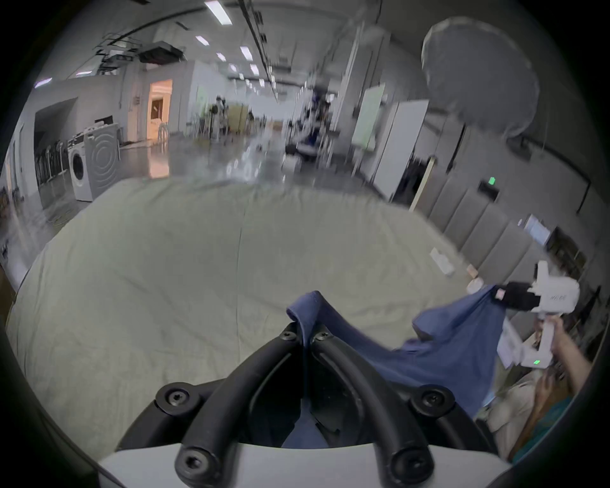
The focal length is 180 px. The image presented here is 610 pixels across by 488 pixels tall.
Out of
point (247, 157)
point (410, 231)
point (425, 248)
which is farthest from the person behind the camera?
point (247, 157)

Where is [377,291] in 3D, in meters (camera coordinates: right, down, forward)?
(0.200, 0.128, 0.463)

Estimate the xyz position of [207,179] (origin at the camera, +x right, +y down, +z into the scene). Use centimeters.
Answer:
(-49.1, -33.0, 79.3)

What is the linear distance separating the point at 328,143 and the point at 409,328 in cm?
474.6

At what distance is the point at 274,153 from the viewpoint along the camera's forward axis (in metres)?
4.084

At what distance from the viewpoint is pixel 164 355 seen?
20.5 cm

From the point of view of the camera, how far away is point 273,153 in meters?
4.068

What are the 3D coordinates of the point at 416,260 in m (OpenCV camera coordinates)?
(0.445, 0.065, 0.641)

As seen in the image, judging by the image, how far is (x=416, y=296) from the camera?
1.570 ft

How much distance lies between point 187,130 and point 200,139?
1029mm

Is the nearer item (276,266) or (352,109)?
(276,266)

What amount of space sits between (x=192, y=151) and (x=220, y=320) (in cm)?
440.1

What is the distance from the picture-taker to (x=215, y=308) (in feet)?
1.025

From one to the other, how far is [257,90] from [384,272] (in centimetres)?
720.9

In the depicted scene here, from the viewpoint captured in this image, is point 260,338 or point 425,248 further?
point 425,248

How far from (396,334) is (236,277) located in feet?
1.298

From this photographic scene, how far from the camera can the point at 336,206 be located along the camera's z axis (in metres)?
0.853

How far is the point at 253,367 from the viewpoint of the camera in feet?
0.212

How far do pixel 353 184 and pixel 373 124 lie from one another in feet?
4.665

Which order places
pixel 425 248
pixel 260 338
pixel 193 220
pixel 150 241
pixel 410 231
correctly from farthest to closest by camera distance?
pixel 410 231 > pixel 425 248 > pixel 193 220 > pixel 150 241 > pixel 260 338

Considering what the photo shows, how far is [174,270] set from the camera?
1.138 ft

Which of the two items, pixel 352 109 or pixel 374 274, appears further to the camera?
pixel 352 109

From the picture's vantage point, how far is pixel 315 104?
302.7 centimetres
